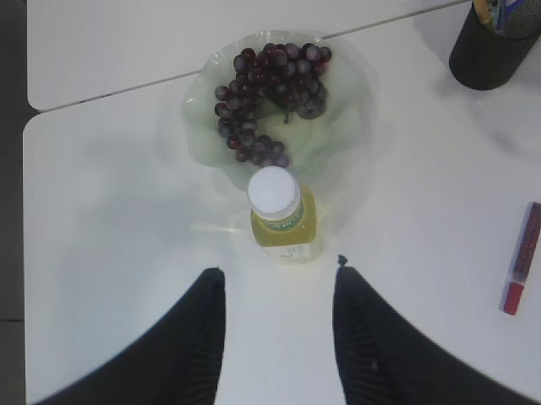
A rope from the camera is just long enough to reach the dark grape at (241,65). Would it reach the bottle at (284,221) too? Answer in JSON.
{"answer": "yes"}
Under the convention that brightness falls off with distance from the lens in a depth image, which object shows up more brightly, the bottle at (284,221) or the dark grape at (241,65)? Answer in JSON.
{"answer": "the bottle"}
